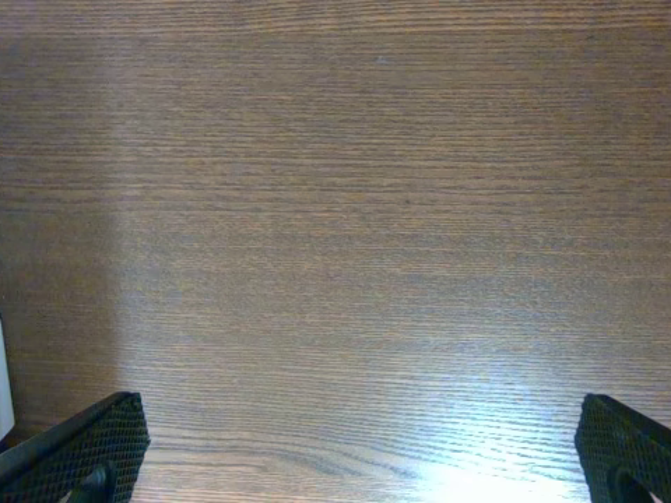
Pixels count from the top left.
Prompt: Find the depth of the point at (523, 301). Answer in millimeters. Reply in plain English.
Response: Approximately 267 mm.

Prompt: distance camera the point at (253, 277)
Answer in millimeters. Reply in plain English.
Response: Roughly 284 mm from the viewpoint.

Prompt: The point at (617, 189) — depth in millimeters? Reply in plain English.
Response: 253 mm, roughly.

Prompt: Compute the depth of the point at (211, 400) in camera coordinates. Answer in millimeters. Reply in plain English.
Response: Somewhere near 298 mm.

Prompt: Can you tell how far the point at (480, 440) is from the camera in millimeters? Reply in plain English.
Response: Close to 282 mm.

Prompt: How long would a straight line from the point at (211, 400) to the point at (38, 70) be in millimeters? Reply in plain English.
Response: Roughly 230 mm in a straight line.

